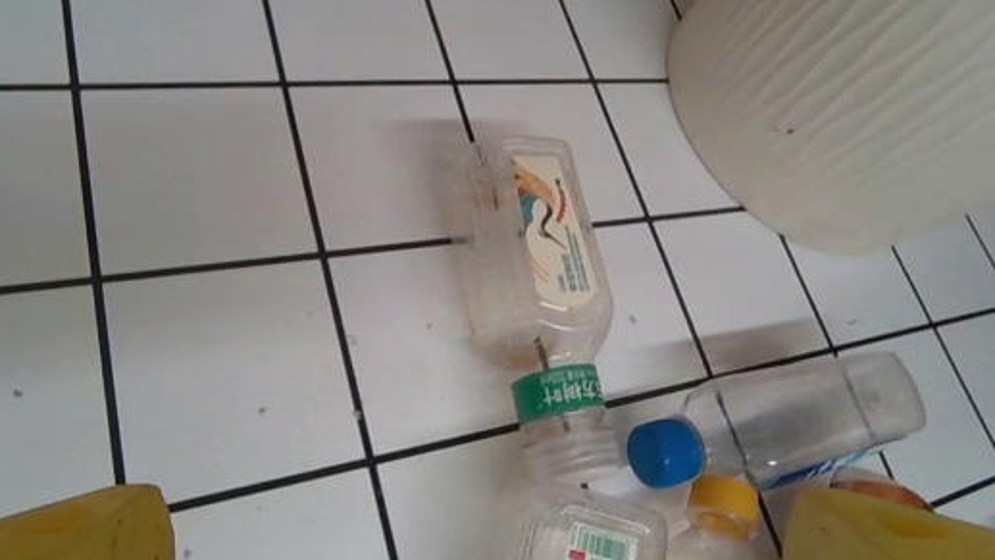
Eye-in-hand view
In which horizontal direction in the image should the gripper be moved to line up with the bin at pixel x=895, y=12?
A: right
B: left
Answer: A
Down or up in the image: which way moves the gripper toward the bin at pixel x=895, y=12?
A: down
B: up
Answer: B
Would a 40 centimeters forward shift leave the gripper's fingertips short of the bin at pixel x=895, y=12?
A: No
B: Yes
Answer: A
